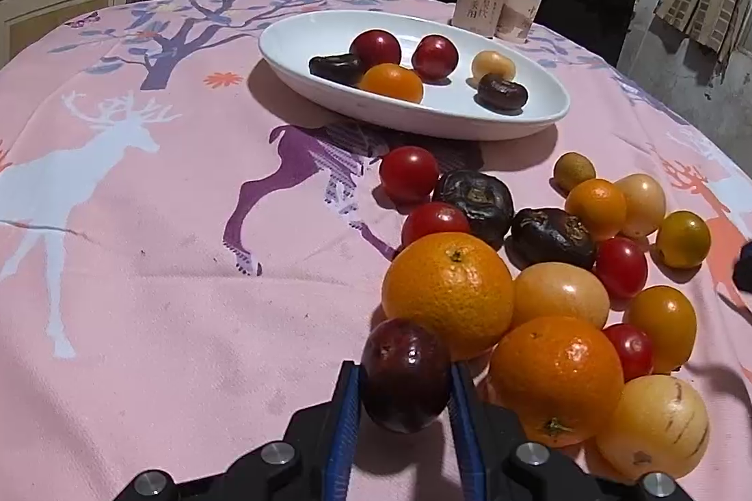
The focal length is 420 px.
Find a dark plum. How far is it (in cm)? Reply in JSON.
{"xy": [406, 382], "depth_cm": 10.7}
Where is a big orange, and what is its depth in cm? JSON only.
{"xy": [448, 293], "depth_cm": 13.2}
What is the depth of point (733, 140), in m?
1.15
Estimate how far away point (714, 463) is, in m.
0.13
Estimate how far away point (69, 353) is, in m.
0.11
